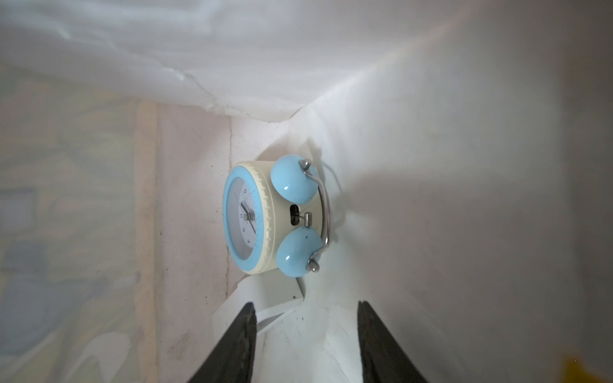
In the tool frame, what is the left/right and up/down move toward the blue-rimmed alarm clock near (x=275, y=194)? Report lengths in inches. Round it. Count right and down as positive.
-1, -1

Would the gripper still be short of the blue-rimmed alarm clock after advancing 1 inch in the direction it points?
Yes.

